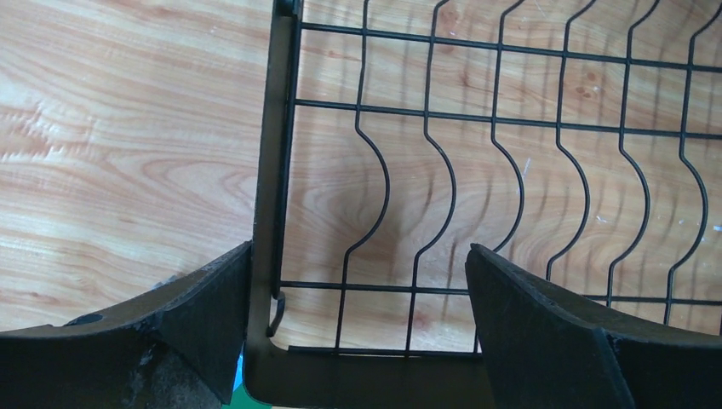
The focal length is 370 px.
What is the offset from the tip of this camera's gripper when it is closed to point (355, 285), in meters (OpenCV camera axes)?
(-0.006, 0.026, 0.058)

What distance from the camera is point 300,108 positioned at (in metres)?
0.203

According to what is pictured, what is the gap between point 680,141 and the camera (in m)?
0.221

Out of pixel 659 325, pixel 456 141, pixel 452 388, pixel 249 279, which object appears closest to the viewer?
pixel 659 325

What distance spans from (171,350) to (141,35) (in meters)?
0.187

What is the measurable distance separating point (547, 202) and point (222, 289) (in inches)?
7.29

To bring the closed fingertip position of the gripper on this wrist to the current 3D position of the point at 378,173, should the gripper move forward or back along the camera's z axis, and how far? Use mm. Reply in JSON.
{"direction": "forward", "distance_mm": 58}

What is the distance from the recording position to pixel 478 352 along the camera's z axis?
215 mm

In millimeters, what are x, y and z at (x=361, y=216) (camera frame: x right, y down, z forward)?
(-4, 5, 207)

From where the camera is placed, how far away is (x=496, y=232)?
0.213m

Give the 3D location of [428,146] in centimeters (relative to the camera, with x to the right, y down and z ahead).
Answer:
(3.5, -3.5, 20.9)

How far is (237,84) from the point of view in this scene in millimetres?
200

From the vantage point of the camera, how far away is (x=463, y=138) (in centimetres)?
21.1

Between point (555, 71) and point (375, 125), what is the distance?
112 mm

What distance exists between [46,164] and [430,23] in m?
0.222

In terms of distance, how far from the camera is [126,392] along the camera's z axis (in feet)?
0.211

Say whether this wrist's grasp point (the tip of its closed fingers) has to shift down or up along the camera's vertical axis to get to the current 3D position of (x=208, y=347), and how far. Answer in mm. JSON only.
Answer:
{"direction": "down", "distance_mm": 20}

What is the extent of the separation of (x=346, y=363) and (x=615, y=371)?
157 millimetres

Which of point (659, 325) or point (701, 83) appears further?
point (701, 83)

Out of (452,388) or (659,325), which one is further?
(452,388)

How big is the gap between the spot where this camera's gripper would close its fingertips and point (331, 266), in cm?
6.2

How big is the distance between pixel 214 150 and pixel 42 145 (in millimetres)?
89

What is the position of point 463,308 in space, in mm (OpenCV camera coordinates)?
(56, 59, 213)

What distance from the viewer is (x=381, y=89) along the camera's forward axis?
206 millimetres

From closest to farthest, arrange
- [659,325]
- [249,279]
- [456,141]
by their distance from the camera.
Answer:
[659,325], [249,279], [456,141]

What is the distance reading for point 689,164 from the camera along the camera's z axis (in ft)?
0.724

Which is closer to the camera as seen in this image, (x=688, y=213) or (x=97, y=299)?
(x=97, y=299)
